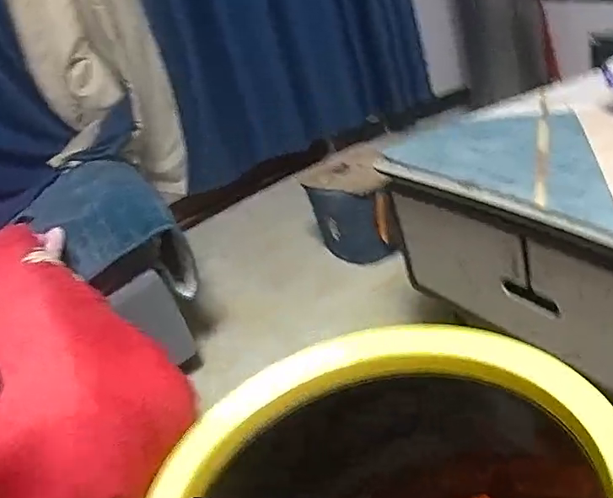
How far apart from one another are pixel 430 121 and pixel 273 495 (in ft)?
7.378

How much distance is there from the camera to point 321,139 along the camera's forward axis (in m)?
2.233

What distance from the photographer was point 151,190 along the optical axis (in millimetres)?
1213

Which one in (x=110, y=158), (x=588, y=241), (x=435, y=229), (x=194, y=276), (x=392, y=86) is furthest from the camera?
(x=392, y=86)

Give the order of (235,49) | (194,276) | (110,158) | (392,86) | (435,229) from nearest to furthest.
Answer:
(435,229) → (194,276) → (110,158) → (235,49) → (392,86)

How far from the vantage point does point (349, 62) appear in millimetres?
2134

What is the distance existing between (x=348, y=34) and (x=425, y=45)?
0.399 metres

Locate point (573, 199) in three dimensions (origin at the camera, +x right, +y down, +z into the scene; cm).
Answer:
(31.8, -7.2, 57.0)

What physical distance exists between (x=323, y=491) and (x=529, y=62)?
2.208 meters

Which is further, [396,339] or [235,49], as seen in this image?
[235,49]

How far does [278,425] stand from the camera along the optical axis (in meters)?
0.324

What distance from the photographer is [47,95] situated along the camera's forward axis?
1596mm

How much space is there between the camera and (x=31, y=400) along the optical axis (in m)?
0.287

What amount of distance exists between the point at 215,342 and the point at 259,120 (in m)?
1.038

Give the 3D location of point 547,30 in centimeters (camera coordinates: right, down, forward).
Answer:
(103.2, -108.3, 209.2)

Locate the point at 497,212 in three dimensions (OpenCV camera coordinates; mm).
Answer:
(247, -53, 650)

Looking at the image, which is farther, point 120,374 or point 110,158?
point 110,158

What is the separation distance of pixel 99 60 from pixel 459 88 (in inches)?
64.50

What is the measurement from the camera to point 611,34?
147.1 cm

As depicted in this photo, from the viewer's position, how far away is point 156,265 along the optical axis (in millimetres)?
1171

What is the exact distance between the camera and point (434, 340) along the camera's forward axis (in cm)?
30.6

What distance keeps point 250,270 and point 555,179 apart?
112.0 centimetres

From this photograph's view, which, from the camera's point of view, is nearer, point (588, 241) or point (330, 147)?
point (588, 241)
